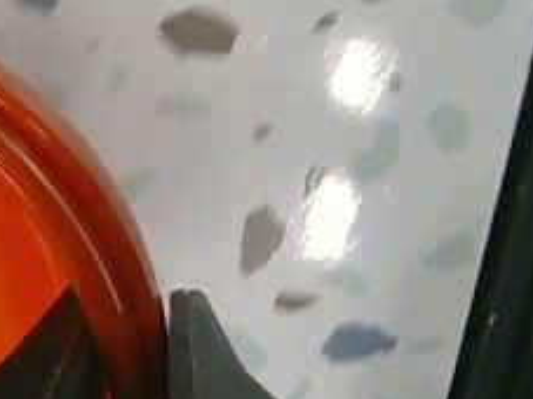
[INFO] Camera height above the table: 24.3 cm
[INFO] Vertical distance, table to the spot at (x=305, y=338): 0.0 cm
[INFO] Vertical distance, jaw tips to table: 10.8 cm
